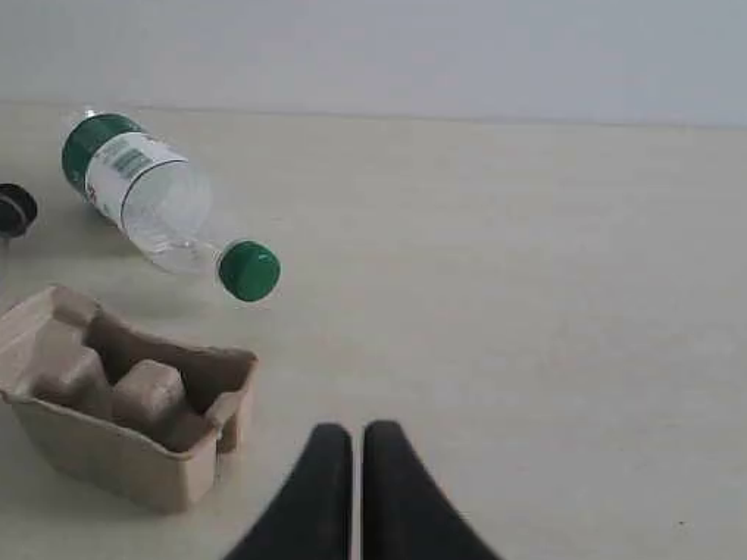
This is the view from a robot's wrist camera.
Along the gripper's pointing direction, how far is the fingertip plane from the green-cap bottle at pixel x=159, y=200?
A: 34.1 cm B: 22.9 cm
A
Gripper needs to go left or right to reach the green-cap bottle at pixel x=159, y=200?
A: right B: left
B
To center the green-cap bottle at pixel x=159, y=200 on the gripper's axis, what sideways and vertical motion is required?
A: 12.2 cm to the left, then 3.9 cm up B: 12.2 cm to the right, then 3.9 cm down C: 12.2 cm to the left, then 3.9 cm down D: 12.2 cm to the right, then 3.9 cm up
C
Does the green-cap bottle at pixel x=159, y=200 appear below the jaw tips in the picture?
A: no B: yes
A
